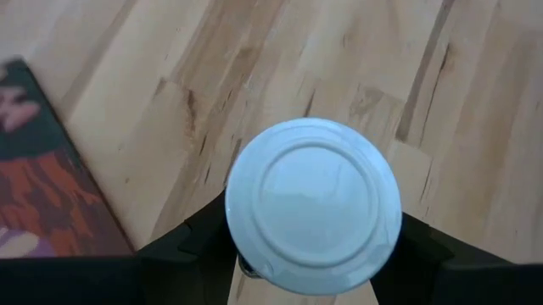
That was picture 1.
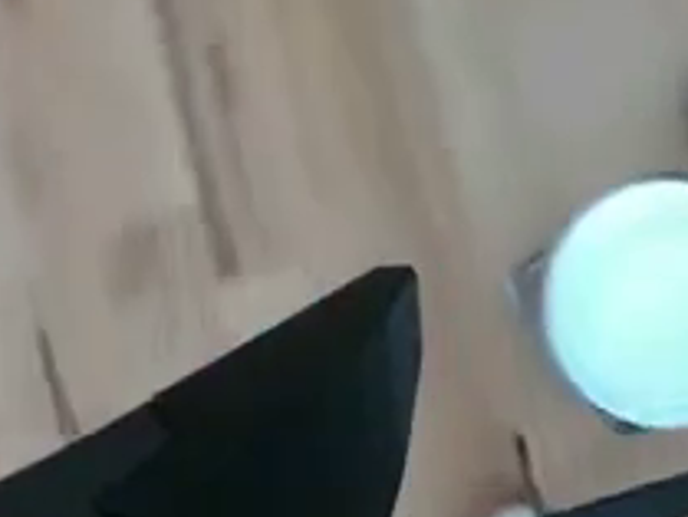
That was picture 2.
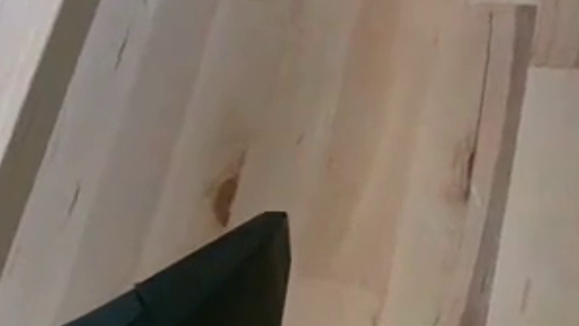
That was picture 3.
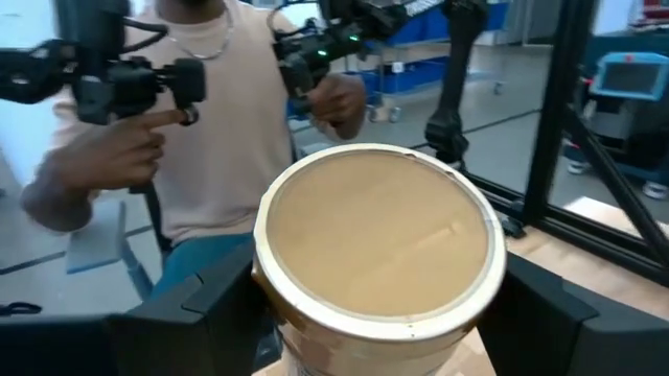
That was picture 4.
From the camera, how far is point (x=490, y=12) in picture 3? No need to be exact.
28 cm.
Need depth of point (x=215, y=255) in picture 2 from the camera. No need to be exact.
46 cm.
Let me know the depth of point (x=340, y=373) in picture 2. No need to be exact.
9 cm.
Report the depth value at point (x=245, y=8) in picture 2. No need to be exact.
46 cm.
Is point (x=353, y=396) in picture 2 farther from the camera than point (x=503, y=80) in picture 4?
Nope.
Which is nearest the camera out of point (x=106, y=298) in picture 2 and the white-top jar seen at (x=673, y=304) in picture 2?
The white-top jar seen at (x=673, y=304) in picture 2.
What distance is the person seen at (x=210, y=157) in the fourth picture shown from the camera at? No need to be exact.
69 cm.
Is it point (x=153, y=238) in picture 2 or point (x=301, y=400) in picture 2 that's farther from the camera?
Point (x=153, y=238) in picture 2.
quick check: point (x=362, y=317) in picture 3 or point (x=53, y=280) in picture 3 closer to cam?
Point (x=362, y=317) in picture 3.
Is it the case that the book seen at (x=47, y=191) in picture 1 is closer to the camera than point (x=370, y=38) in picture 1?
Yep.
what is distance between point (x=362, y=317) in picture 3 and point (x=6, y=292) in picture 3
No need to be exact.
21 cm.
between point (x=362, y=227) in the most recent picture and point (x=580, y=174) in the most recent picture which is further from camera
Point (x=580, y=174) in the most recent picture.
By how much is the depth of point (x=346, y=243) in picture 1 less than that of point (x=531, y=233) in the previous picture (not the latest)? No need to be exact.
18 cm.
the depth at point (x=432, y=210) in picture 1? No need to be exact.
20 cm.
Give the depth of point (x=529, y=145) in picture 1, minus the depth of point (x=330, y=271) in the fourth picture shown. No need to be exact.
14 cm.
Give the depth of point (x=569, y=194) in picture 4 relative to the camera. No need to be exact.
217 cm.
